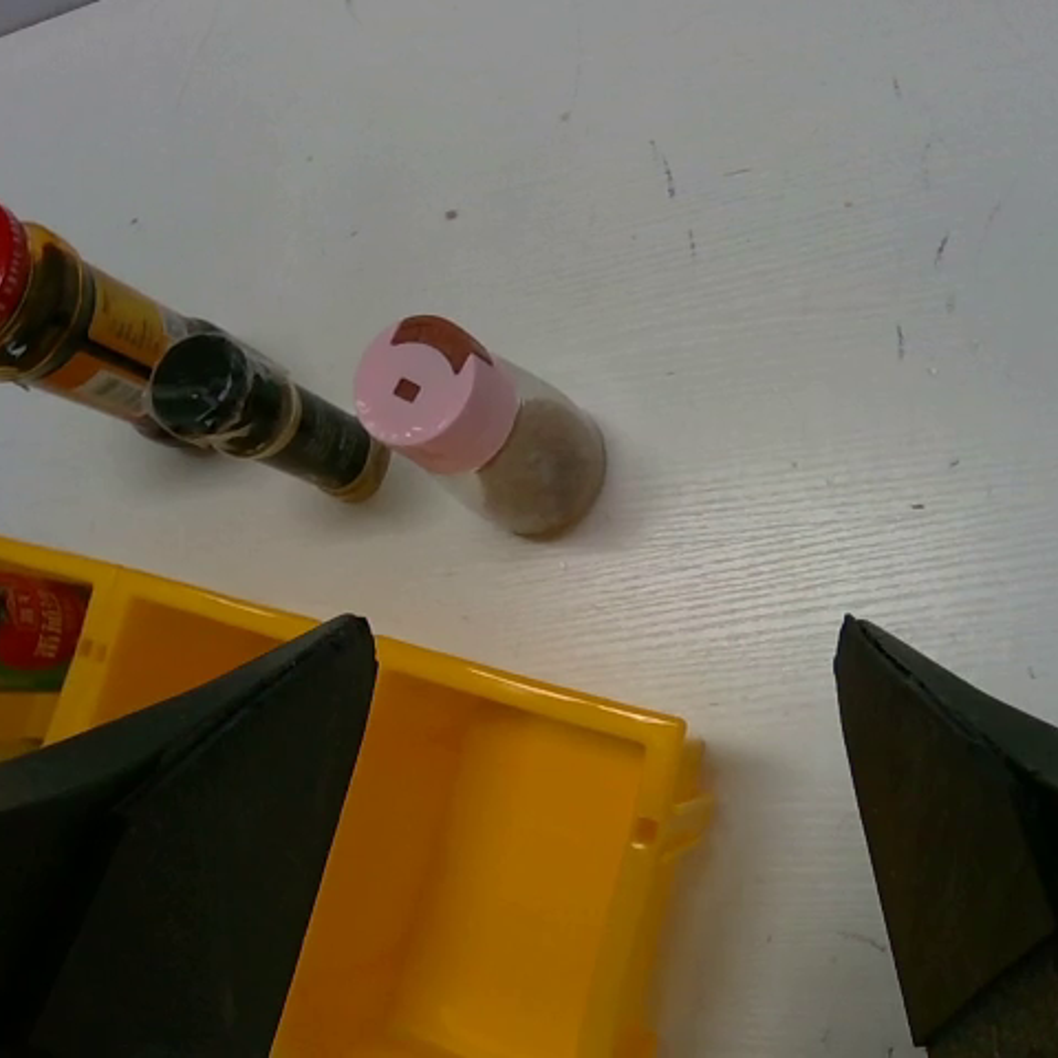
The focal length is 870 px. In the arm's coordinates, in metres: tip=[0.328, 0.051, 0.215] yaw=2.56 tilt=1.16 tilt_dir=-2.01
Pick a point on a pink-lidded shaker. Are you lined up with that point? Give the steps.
Pink-lidded shaker: pixel (514, 450)
Spot straight below the gripper: (778, 708)
Gap right in the image ≈ -0.082 m
Gap up in the image ≈ 0.088 m
Image right, in the arm's axes = (cos(yaw), sin(yaw)) = (cos(2.56), sin(2.56)) = (-0.836, 0.549)
Image up, in the arm's axes = (-sin(yaw), cos(yaw)) = (-0.549, -0.836)
Move = gap right × image right + gap up × image up = -0.082 × (-0.836, 0.549) + 0.088 × (-0.549, -0.836) = (0.020, -0.119) m
New position = tip + move = (0.328, 0.051) + (0.020, -0.119) = (0.348, -0.068) m
Distance to move = √(0.020² + (-0.119)²) = 0.121 m
Lined up (within 0.02 m)? 0.121 ≥ 0.02, so no
